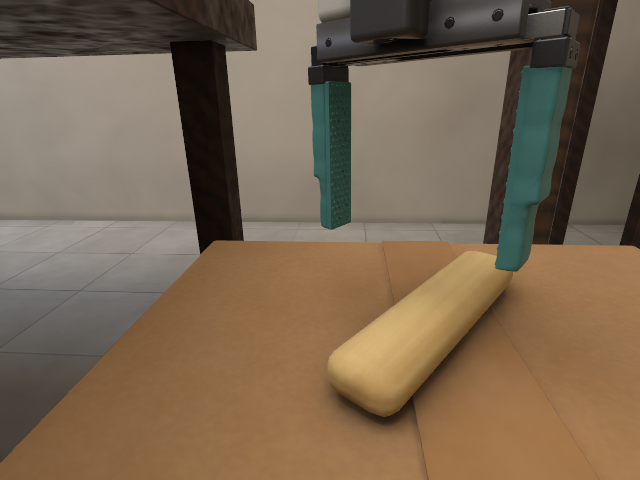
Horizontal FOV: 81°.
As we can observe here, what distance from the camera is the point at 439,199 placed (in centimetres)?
168.4

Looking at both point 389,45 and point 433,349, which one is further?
point 433,349

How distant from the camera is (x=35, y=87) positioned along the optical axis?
65.23 inches

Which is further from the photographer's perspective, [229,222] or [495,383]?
[229,222]

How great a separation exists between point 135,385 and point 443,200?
63.41 inches

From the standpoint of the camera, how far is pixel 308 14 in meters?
1.469

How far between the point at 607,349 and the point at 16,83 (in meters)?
2.207

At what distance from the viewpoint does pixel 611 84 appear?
4.817ft

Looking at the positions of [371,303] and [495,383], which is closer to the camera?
[495,383]

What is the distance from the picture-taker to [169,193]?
1781 millimetres

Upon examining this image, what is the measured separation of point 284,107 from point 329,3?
4.810ft

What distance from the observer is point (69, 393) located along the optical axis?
0.239 m

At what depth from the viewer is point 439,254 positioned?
0.427m

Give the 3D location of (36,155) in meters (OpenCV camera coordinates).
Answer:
(-1.327, -0.396, 1.768)

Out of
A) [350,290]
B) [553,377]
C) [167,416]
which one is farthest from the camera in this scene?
[350,290]

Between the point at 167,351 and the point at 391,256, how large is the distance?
25.0 cm

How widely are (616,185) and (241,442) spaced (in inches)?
76.27

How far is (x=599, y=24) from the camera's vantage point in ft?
3.365

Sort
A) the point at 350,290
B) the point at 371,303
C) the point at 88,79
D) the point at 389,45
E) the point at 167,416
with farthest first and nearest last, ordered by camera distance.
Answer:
the point at 88,79 → the point at 350,290 → the point at 371,303 → the point at 167,416 → the point at 389,45

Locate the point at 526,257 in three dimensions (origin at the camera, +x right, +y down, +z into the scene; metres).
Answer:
(0.109, 0.009, 0.199)

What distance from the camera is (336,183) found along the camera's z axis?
26.1 cm

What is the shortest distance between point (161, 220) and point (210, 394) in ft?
5.758

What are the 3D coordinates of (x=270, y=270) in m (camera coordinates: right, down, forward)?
(-0.053, 0.033, 0.403)
